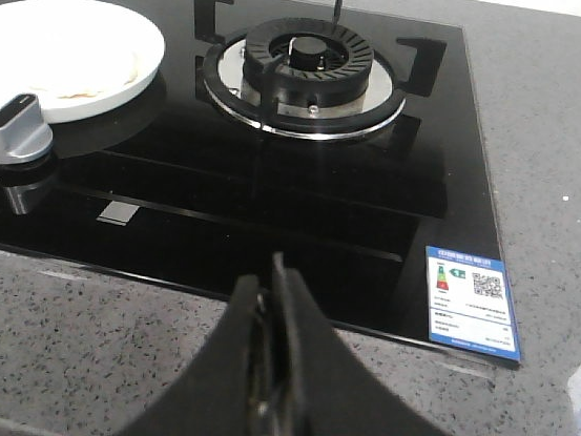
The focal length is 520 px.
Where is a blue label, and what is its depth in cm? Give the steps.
Pixel: (473, 303)
Endpoints: (427, 307), (511, 303)
Span in pixels = sqrt((511 - 427)**2 + (307 - 303)**2) = 84 px
True span ~ 4.8 cm
Distance = focal length * true span / span in pixels = 520 * 4.8 / 84 = 29.7 cm
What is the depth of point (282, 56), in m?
0.383
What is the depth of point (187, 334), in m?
0.267
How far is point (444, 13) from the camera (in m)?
0.616
